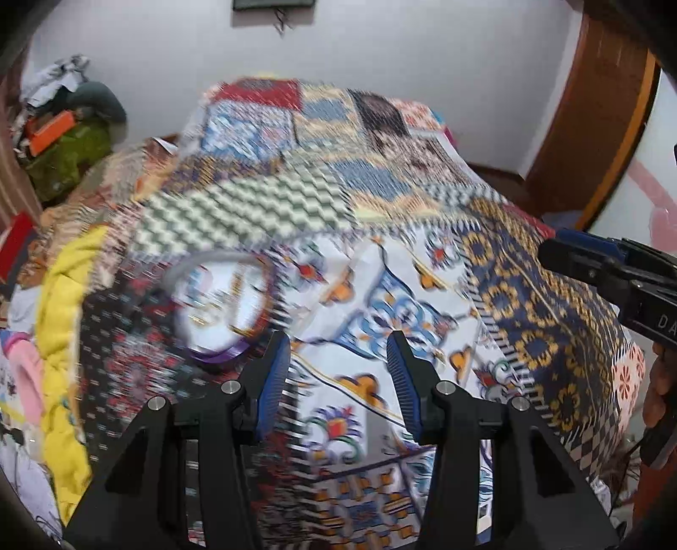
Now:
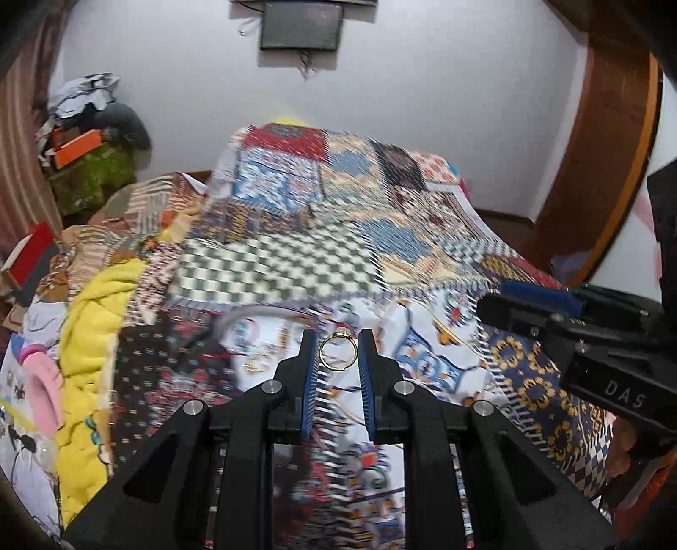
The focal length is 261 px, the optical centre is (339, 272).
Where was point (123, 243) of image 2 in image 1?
[98, 216]
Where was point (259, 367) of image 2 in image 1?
[210, 319]
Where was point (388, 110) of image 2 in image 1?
[369, 63]
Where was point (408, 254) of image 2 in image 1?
[384, 191]
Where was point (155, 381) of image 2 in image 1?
[112, 346]
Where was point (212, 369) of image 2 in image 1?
[164, 326]
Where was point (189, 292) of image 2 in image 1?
[145, 246]
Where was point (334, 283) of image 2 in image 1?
[297, 221]
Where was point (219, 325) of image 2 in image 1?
[170, 276]
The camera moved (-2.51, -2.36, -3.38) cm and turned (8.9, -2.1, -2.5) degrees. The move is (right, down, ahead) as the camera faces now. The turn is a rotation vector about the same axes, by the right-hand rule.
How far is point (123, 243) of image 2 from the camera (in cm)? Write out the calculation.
Match in image 1: (98, 216)
Lens distortion: too large to triangulate
Estimated depth ≈ 55.8 cm
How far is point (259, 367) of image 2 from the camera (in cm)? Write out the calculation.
Match in image 1: (210, 319)
Lens distortion: too large to triangulate
Estimated depth ≈ 20.6 cm
